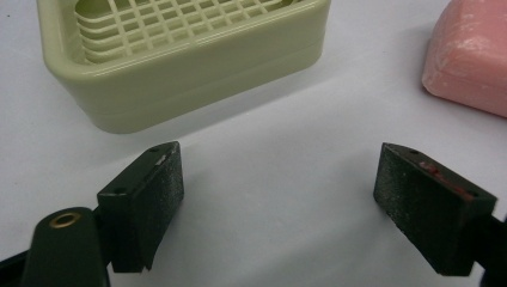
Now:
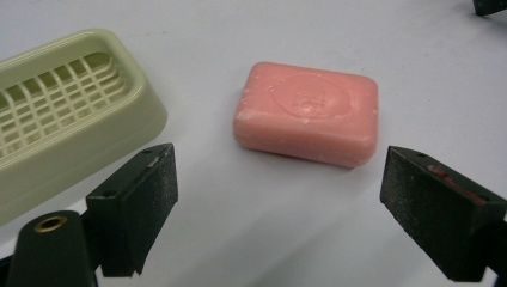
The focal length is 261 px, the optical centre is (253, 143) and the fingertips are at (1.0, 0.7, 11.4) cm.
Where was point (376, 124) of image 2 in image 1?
out of view
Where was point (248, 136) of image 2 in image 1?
[463, 75]
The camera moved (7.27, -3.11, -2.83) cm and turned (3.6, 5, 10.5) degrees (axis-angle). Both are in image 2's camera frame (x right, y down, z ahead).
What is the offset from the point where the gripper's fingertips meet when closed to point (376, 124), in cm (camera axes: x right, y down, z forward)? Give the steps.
In image 1: out of view, so can't triangulate
Estimated depth ~ 13.5 cm
Right of the camera = (x - centre x) * depth / focal length = (376 - 253) * 13.5 / 261 = 6.4 cm
Down from the camera = (y - centre y) * depth / focal length = (124 - 143) * 13.5 / 261 = -1.0 cm
Offset = (right, down, depth) - fingertips = (6.4, -1.0, 13.5) - (1.0, 0.7, 11.4) = (5.4, -1.7, 2.1) cm
Would the fingertips close on that exact spot? no
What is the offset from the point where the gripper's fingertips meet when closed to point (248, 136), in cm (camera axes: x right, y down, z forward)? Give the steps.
In image 1: (463, 75)
Lens distortion: small
Corrected for the turn = (463, 75) rotated by (-3.6, -5, -10.5) degrees = (412, 64)
Disparity in x = 412 - 248 = 164 px
Pixels from centre = 412 - 253 = 159 px
Depth = (focal length * move right - pixels from centre * move ahead) / disparity = (261 * 7.27 - 159 * (-2.83)) / 164 = (1897.47 - (-449.97)) / 164 = 2347.44 / 164 = 14.3 cm
Right of the camera = (x - centre x) * depth / focal length = (248 - 253) * 14.3 / 261 = -0.3 cm
Down from the camera = (y - centre y) * depth / focal length = (136 - 143) * 14.3 / 261 = -0.4 cm
Offset = (right, down, depth) - fingertips = (-0.3, -0.4, 14.3) - (1.0, 0.7, 11.4) = (-1.3, -1.1, 2.9) cm
Would the fingertips close on that exact spot? no
